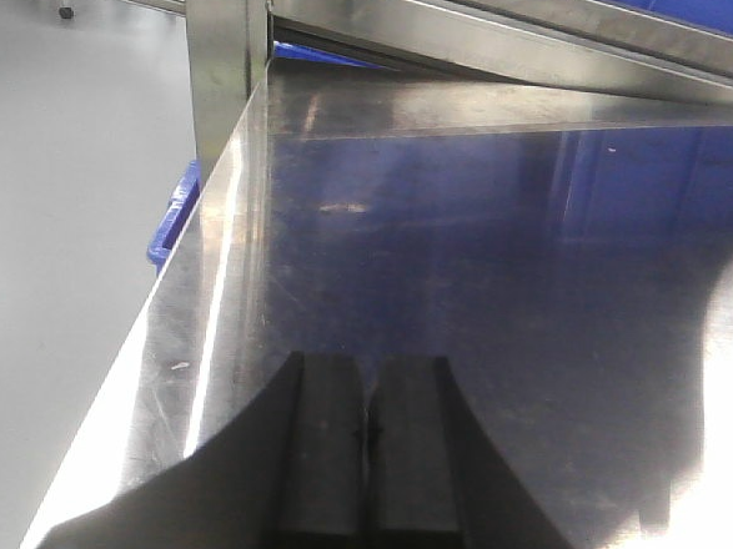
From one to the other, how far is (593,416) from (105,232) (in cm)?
160.1

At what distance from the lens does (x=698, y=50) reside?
1.880 ft

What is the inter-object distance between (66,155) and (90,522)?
2.050 meters

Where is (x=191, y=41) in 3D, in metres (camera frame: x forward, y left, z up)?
(0.542, 0.156, 0.208)

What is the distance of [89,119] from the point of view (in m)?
2.055

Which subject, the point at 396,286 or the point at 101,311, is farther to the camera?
the point at 101,311

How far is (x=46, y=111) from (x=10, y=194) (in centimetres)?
48.5

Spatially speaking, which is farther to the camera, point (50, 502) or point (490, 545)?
point (50, 502)

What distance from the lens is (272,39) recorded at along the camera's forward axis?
505 millimetres

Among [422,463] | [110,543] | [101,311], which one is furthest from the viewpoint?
[101,311]

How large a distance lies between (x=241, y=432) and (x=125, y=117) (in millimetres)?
2250

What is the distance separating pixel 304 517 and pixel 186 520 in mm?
15

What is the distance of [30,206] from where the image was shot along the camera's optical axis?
5.472ft

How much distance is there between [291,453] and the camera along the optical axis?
86mm

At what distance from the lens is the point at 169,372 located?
20.9 cm

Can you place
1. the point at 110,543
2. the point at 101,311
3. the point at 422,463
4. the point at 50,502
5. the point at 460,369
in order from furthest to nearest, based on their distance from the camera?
the point at 101,311
the point at 460,369
the point at 50,502
the point at 422,463
the point at 110,543

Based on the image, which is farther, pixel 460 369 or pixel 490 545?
pixel 460 369

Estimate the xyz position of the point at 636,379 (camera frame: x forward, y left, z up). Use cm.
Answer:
(27.2, -11.6, -4.5)

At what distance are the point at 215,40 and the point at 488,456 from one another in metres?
0.506

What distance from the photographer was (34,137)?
1.918 metres

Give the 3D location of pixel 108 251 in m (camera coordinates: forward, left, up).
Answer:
(1.581, 0.667, 0.060)

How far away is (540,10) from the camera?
52.7 cm

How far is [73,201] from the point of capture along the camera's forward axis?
1703 mm
